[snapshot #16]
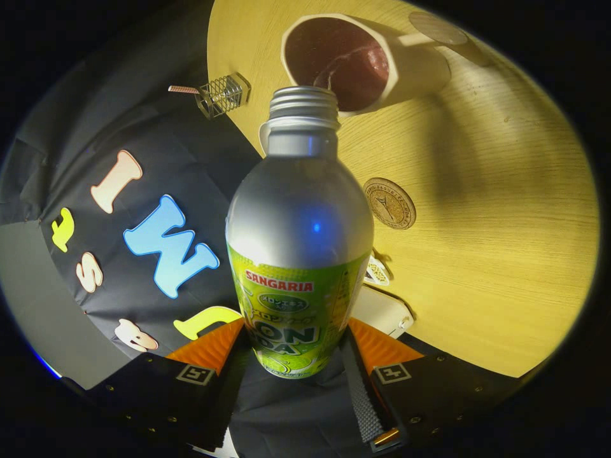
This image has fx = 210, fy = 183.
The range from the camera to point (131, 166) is 57.3 cm.
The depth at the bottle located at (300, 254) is 6.9 cm.
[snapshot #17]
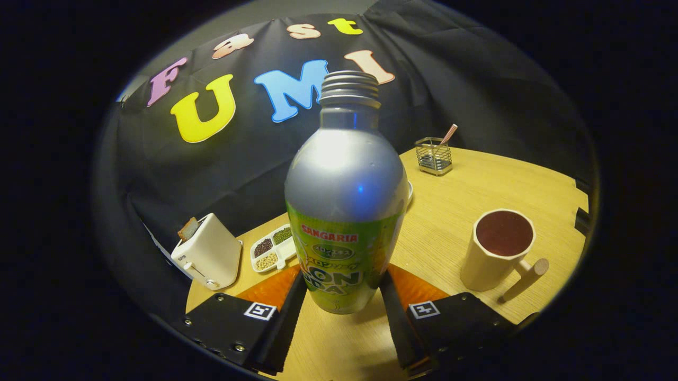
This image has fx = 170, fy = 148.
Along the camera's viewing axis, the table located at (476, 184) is 36.6 cm out.
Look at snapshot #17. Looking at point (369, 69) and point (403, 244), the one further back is point (369, 69).
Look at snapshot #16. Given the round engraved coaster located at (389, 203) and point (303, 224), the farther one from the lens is the round engraved coaster located at (389, 203).
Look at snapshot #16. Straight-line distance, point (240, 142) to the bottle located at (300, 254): 74.3 cm.
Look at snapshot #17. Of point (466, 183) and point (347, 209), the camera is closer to point (347, 209).
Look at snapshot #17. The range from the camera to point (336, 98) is 6.6 cm.
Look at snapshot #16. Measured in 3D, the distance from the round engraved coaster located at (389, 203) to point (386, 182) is 4.6 cm.
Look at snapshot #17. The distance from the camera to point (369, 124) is 7.4 cm.
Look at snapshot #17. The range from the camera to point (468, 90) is 49.6 cm.
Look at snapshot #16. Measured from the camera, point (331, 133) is 7.4 cm away.
